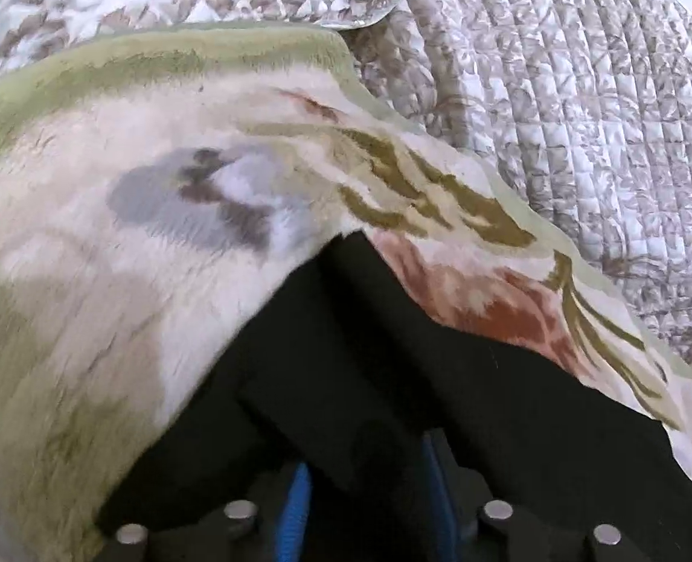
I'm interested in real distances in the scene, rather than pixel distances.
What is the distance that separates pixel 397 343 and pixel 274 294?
0.05 m

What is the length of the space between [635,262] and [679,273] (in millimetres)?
82

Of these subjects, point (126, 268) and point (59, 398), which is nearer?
point (59, 398)

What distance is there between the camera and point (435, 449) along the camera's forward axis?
9.5cm

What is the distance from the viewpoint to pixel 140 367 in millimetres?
93

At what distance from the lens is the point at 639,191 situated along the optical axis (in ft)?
1.25

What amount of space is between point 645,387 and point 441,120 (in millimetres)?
387

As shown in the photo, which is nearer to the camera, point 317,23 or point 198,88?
point 198,88

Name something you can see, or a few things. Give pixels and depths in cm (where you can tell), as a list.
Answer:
- quilted bedspread (585, 108): 37.2 cm
- pants (525, 440)

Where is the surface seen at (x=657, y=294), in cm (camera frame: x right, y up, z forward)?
(46.4, 0.2, 41.4)

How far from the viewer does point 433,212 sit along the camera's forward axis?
27.0cm

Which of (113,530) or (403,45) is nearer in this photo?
(113,530)

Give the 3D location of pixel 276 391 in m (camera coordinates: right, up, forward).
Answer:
(-0.022, -0.034, 0.111)

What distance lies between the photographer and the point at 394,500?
0.10 m

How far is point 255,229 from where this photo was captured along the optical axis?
14.2cm

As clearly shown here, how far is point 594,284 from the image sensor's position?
37.0 cm

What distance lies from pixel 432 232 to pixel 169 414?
216 millimetres

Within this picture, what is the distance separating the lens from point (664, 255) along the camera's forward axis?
0.38 m
